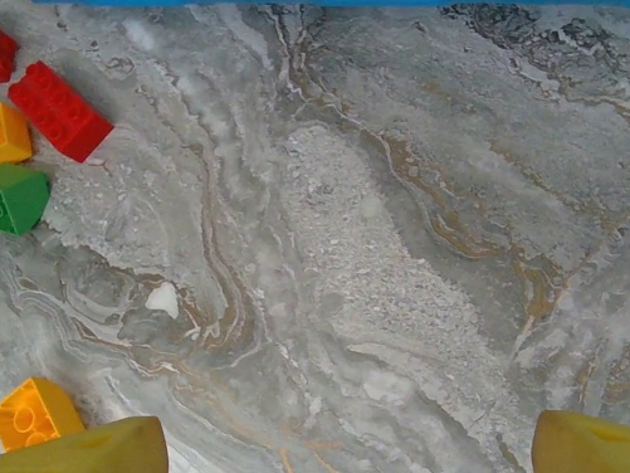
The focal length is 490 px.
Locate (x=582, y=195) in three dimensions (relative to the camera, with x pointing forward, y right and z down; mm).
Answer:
(232, 131, -20)

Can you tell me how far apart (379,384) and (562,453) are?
0.163 meters

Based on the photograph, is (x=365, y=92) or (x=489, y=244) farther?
(x=365, y=92)

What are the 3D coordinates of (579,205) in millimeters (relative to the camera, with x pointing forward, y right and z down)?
(232, 129, -15)

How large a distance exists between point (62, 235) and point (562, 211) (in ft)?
0.943

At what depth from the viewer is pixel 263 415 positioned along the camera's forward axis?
24.9 centimetres

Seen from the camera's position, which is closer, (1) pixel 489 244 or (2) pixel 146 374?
(1) pixel 489 244

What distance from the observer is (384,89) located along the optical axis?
275 millimetres

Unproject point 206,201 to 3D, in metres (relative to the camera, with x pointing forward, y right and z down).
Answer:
(0.289, -0.062, -0.020)

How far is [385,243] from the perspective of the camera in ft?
0.832

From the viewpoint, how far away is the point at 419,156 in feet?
0.854

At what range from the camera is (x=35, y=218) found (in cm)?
31.3

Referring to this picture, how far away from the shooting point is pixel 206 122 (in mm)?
302

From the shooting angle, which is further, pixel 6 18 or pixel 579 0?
pixel 6 18

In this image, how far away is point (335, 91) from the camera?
0.930 feet

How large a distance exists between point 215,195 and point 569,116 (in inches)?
7.69

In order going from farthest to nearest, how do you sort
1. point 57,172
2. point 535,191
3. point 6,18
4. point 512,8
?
point 6,18
point 57,172
point 512,8
point 535,191

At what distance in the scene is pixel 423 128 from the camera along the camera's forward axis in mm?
263

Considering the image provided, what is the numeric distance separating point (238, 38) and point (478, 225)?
0.188 metres

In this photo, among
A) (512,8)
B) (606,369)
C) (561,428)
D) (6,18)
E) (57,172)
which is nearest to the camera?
(561,428)

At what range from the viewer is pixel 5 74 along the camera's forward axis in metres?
0.351

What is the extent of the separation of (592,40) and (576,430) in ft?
0.794

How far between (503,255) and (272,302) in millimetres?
121
